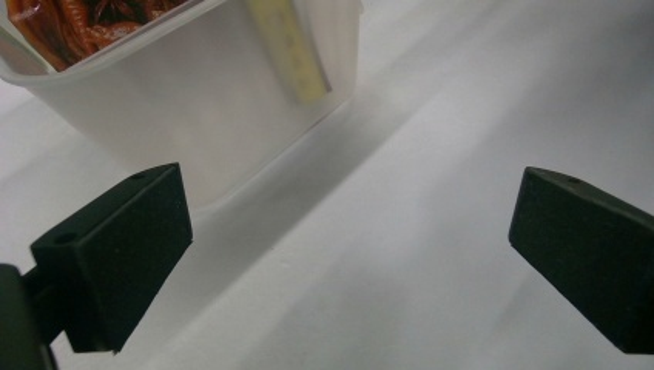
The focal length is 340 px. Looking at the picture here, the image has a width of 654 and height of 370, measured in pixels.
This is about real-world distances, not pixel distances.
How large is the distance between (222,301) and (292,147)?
8.8 cm

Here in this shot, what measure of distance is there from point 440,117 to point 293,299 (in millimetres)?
126

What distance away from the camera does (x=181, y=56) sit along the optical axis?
4.31 inches

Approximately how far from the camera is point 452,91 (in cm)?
19.9

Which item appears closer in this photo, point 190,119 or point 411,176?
point 190,119

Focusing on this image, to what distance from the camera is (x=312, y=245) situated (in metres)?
0.155

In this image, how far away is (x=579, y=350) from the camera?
4.66 inches

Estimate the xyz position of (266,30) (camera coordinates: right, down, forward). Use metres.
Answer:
(-0.024, -0.060, 0.128)

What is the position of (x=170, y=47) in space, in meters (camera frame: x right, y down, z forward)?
(-0.049, -0.044, 0.105)

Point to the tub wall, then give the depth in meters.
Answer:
[192, 99], 0.123 meters

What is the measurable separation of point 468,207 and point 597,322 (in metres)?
0.086

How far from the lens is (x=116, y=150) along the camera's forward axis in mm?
119

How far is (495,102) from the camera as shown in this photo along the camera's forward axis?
0.190 metres

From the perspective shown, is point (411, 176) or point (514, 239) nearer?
point (514, 239)

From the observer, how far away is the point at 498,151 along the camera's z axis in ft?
0.560

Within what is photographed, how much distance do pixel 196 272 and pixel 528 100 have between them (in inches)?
7.79

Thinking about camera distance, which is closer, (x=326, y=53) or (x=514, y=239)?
(x=514, y=239)

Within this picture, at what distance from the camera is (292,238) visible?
159 millimetres
